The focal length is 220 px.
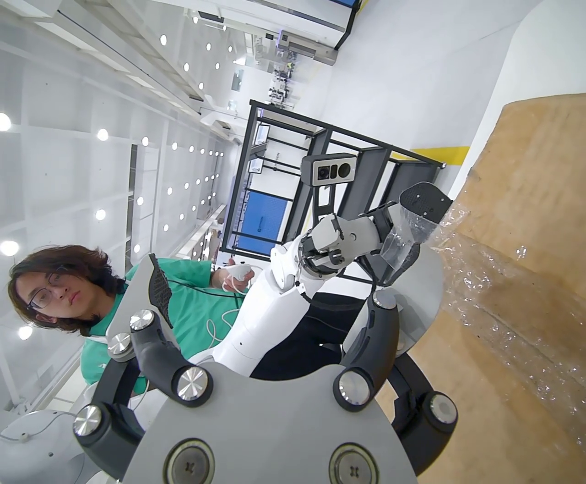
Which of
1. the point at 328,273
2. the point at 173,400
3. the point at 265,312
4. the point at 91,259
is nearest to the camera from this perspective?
the point at 173,400

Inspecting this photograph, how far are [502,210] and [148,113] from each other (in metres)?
5.798

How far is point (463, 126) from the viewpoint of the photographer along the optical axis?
3.537 feet

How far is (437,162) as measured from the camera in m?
1.154

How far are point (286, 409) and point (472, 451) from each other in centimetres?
13.1

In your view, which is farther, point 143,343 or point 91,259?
point 91,259

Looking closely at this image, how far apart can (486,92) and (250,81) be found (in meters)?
5.185

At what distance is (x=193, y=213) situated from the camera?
19.990 ft

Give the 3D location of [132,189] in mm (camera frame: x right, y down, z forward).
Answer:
(-3080, -952, 4550)

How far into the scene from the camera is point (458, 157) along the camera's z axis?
1.082 metres

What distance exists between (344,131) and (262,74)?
5.043 metres

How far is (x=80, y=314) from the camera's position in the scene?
1.877 ft

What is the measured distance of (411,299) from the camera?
0.078 m

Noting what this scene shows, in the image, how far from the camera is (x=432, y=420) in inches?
2.31

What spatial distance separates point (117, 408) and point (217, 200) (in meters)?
6.403

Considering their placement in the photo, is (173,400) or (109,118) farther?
(109,118)

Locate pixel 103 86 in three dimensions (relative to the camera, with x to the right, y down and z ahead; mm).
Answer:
(-3015, -2543, 3597)

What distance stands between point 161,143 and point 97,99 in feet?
4.704

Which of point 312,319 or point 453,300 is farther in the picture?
point 312,319

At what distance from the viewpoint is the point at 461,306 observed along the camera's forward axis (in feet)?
0.422

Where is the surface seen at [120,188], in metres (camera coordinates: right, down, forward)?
(-3.194, -0.934, 4.356)

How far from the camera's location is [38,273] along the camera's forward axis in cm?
53.3

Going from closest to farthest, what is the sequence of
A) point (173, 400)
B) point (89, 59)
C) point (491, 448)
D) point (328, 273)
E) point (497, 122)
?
point (173, 400) → point (491, 448) → point (497, 122) → point (328, 273) → point (89, 59)
